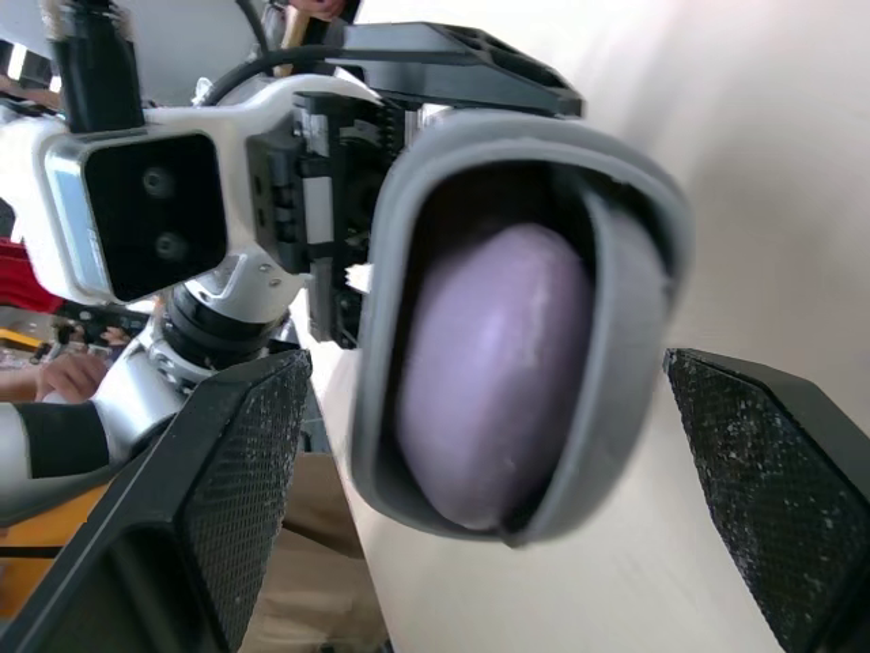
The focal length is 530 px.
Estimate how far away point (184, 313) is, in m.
0.262
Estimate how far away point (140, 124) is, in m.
0.142
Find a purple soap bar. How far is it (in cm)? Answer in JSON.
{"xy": [503, 313], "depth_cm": 6.2}
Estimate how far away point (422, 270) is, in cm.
7.3
